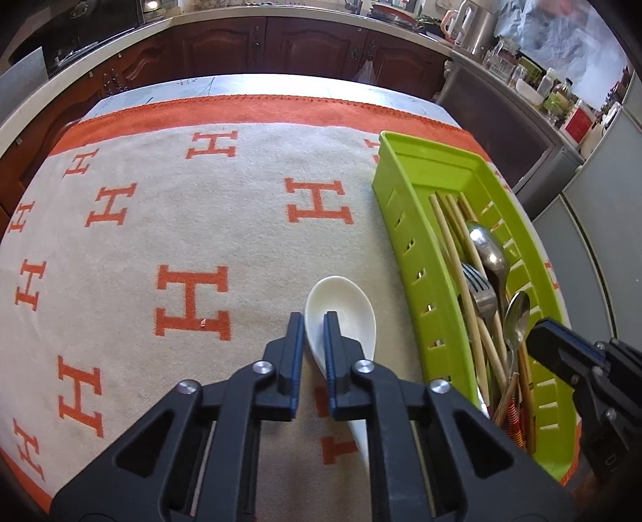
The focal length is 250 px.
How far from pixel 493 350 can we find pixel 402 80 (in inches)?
41.55

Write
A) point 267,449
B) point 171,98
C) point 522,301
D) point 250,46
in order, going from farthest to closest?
point 250,46, point 171,98, point 522,301, point 267,449

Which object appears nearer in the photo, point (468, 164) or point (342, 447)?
point (342, 447)

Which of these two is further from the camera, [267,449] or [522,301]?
[522,301]

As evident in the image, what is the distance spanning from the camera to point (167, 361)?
4.27 inches

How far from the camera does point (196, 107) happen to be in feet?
0.776

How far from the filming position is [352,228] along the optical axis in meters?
0.173

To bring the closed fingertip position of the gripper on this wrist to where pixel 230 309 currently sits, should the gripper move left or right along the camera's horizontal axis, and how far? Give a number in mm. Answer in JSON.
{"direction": "left", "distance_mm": 47}

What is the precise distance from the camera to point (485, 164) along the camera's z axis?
0.184 meters

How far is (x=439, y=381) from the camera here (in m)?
0.065

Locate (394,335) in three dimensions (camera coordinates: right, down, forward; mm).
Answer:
(48, 50, 137)

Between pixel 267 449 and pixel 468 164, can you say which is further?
pixel 468 164

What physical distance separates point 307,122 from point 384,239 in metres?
0.158

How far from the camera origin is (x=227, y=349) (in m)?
0.119

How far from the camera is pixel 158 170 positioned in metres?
0.177

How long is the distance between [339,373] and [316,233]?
105 millimetres

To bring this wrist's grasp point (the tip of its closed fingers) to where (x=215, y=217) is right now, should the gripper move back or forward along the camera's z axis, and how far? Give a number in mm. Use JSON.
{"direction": "forward", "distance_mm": 30}

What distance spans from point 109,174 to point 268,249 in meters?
0.182

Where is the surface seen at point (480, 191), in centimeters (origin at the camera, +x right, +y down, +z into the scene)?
(16.0, -5.9, 19.4)

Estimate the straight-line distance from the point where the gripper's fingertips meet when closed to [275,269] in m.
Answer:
0.038

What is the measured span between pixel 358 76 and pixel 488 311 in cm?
95.8

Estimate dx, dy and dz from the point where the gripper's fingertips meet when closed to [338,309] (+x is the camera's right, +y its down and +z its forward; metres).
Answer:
(0.014, -0.003, 0.004)

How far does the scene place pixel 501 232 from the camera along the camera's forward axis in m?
0.171

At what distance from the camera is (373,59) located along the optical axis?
2.344 ft

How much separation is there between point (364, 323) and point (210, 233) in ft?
0.366

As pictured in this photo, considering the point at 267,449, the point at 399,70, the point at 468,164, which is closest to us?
the point at 267,449

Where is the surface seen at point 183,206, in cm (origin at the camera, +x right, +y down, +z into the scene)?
(-9.6, -3.4, 16.1)
